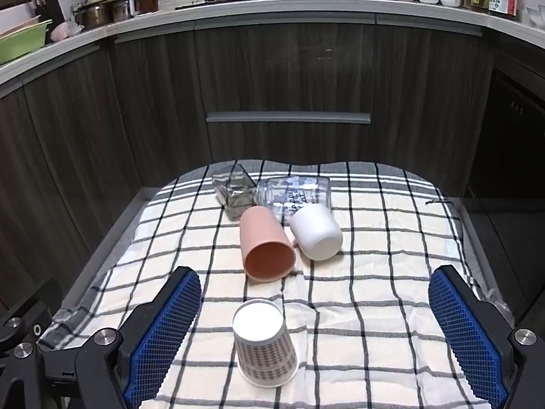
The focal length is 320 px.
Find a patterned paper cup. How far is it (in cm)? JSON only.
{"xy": [267, 355], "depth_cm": 28.3}
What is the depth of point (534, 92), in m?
0.673
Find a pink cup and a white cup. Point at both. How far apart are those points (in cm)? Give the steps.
Pink cup: pixel (258, 261), depth ~ 45.4 cm
White cup: pixel (316, 232), depth ~ 45.7 cm
Difference in the image plane ~ 9.4 cm
Depth difference = 45.7 - 45.4 = 0.3 cm
Straight-line distance = sqrt(difference in the image plane**2 + depth difference**2) = sqrt(9.4**2 + 0.3**2) = 9.4 cm
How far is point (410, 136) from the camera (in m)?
1.110
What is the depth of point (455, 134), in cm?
108.2
